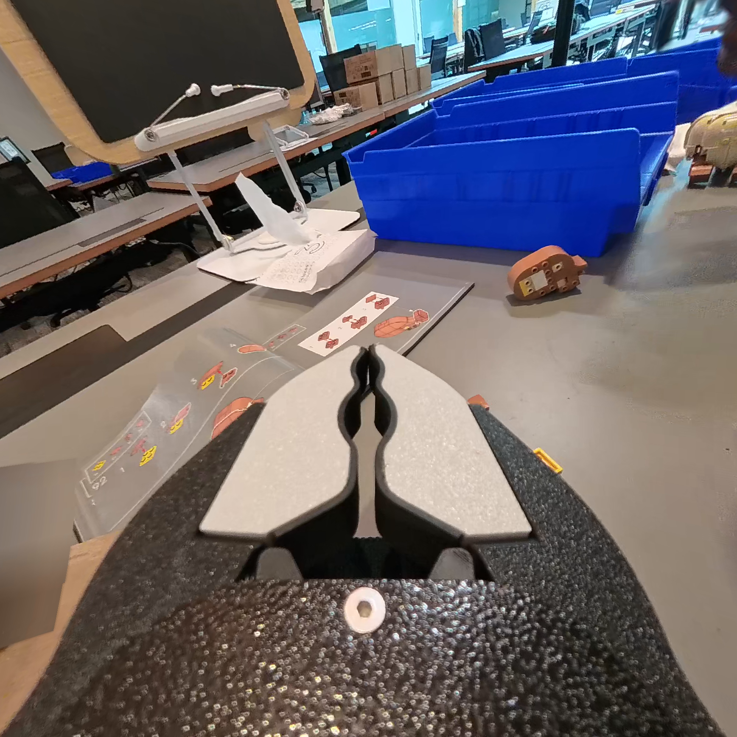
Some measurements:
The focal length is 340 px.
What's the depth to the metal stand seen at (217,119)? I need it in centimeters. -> about 44.3 cm
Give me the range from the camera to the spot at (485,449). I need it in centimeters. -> about 8.0 cm
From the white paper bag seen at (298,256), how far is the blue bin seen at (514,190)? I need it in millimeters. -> about 233 mm
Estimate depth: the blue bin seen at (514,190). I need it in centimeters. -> about 31.6 cm
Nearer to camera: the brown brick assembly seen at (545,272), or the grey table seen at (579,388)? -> the grey table
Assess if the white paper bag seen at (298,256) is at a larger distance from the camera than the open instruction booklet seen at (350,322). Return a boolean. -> true
